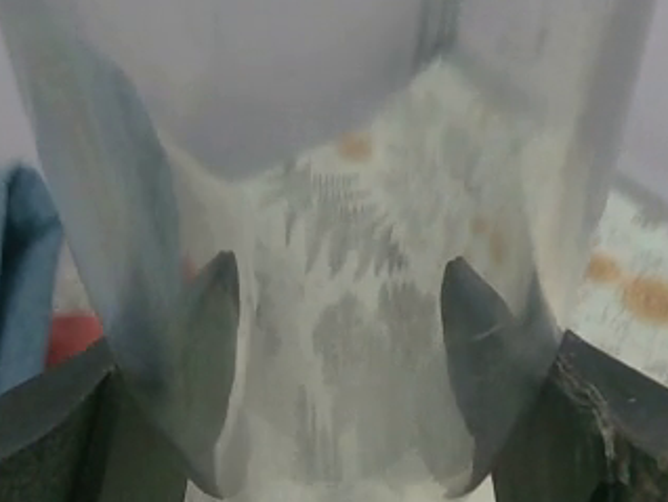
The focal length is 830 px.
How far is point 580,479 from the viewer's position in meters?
0.087

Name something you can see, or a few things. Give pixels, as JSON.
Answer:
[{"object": "clear wine glass", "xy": [320, 57]}]

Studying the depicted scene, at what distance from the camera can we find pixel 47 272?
1.044 feet

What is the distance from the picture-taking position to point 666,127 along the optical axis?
0.536 meters

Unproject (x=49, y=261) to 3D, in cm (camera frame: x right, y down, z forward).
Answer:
(-11.0, 0.4, 32.0)

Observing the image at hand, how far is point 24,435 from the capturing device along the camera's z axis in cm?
8.2

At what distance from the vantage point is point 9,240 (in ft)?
1.026

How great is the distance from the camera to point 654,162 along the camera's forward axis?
1.831 ft

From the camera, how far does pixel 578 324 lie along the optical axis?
0.455 metres

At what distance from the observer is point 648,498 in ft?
0.225
